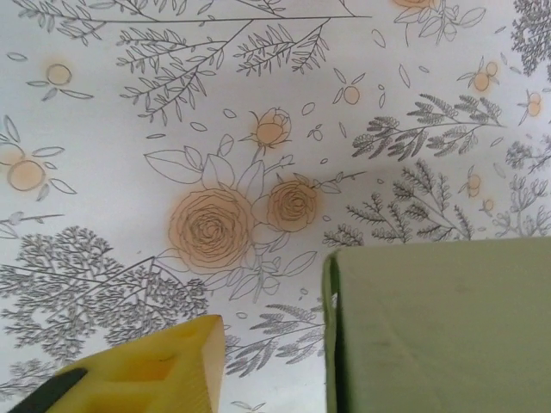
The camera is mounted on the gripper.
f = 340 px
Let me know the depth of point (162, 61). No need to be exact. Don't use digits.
Fourteen centimetres.
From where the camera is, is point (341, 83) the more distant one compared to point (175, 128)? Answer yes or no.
Yes.
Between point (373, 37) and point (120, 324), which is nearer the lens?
Point (120, 324).
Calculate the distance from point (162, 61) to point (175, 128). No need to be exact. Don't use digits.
Three centimetres.
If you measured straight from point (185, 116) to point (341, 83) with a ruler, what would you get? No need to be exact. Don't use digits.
Eight centimetres.
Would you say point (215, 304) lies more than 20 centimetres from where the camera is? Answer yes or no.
No.
